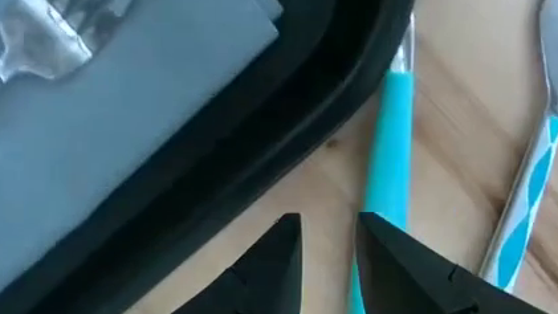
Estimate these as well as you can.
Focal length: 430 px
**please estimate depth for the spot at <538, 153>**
Roughly 150 mm.

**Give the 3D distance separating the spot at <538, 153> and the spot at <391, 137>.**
Roughly 54 mm.

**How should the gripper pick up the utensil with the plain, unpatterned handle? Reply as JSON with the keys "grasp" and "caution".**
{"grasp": "close the jaws across the narrow sides of the handle", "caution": "its metal end is beside the black edge, so lift it clear without bumping that"}

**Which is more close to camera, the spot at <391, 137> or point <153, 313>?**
The spot at <391, 137>.

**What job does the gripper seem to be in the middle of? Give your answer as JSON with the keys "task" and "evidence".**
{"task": "apparently picking up a piece of cutlery", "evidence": "the open black jaws are right by a teal handle lying on the wooden surface"}

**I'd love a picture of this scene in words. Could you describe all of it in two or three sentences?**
A black-edged, tray-like object with a flat grey area inside fills the upper left, and a shiny metal utensil end rests on the grey. On the pale wooden surface beside it lie a utensil with a plain teal handle and another with a teal and white patterned handle. Two black gripper fingers reach in from the bottom, close to the plain teal handle.

